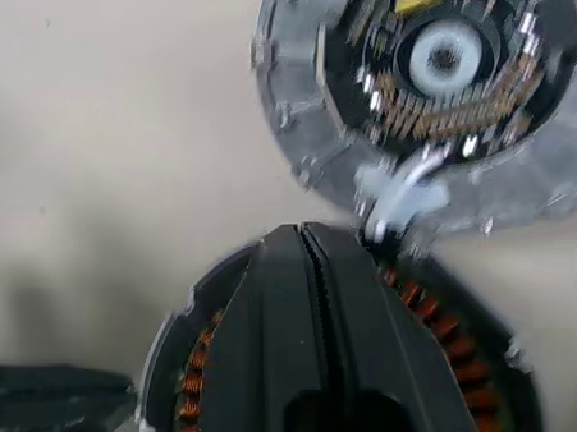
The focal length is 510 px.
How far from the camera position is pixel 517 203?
4.78 inches

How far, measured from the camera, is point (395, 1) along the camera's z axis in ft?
0.379

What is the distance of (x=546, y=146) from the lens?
11.6 centimetres

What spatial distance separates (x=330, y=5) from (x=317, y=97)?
23 mm

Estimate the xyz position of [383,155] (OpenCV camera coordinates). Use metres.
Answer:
(0.024, -0.015, 0.129)

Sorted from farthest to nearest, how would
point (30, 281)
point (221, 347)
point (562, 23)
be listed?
1. point (30, 281)
2. point (562, 23)
3. point (221, 347)

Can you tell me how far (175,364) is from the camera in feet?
0.424

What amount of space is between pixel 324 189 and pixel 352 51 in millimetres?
36

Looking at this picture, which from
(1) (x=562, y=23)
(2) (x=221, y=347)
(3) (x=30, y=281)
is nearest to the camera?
(2) (x=221, y=347)

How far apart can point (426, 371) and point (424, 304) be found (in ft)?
0.215

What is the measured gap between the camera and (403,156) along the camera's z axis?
0.127 m

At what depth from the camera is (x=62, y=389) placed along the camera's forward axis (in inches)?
4.77

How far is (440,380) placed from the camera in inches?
2.52

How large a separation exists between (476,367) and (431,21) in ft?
0.263

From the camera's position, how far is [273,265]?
7.8 cm

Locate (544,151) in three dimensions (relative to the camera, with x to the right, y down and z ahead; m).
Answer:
(0.057, -0.015, 0.116)

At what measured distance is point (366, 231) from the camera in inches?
5.22

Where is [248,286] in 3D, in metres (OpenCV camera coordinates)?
(-0.006, 0.011, 0.075)

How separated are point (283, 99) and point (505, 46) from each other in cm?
5.3

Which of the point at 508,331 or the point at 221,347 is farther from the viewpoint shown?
the point at 508,331

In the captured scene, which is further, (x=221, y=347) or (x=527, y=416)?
(x=527, y=416)

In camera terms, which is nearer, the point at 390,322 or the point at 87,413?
the point at 390,322
